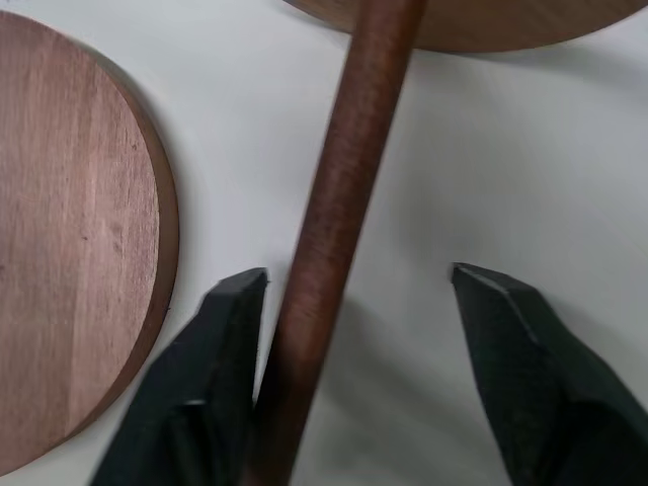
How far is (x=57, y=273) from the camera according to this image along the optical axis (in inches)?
4.64

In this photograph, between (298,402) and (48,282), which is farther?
(48,282)

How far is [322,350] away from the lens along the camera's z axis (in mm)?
76

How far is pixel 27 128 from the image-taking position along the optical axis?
0.121 meters

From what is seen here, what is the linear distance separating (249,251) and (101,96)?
2.55 inches

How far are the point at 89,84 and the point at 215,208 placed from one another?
0.053 m

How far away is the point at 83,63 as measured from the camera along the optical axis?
0.121 m

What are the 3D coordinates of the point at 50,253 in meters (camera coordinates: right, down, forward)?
(-0.080, 0.003, 0.118)

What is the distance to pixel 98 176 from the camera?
0.118 metres

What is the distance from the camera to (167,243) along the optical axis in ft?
0.386

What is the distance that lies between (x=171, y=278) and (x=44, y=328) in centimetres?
3.9

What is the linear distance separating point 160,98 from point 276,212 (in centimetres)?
5.4

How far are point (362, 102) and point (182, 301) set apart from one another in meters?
0.083

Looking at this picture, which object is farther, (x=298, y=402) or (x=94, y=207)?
(x=94, y=207)

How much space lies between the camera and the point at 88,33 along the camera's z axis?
0.130 m

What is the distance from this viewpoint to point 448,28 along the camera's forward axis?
0.099 m

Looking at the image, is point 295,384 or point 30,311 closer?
point 295,384

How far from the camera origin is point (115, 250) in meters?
0.116

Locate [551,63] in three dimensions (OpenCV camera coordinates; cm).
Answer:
(6.8, -5.3, 11.6)

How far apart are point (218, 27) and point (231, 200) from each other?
5.7 centimetres

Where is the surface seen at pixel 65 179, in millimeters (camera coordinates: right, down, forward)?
(-76, -19, 119)
